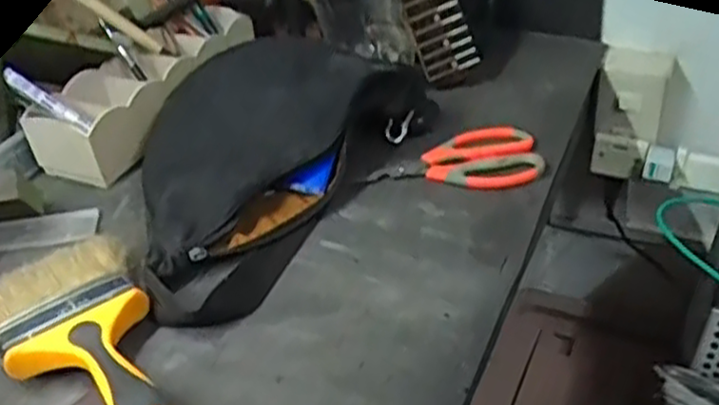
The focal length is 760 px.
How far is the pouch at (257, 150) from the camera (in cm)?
65.3
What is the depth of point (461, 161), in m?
0.668
